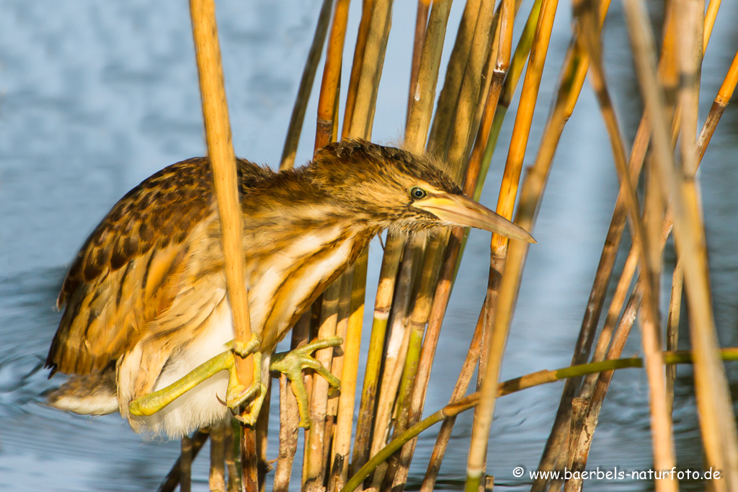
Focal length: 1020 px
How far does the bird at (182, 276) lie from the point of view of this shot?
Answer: Around 41.2 centimetres
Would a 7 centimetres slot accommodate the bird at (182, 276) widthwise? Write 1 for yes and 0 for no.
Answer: 0
